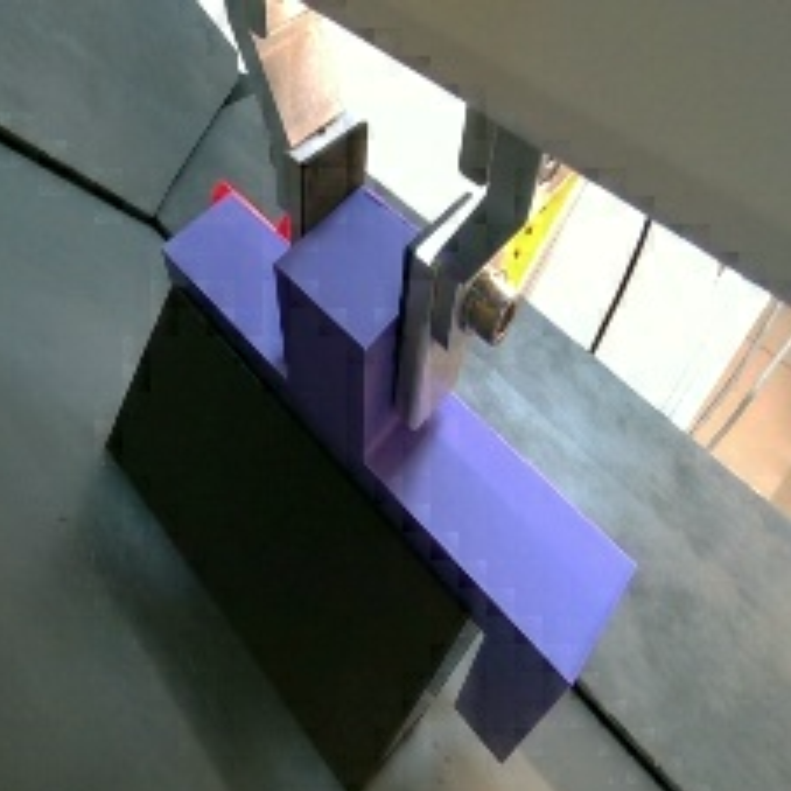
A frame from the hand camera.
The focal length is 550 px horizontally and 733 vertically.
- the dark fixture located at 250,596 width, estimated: 5.0 cm
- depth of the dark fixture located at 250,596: 16.0 cm
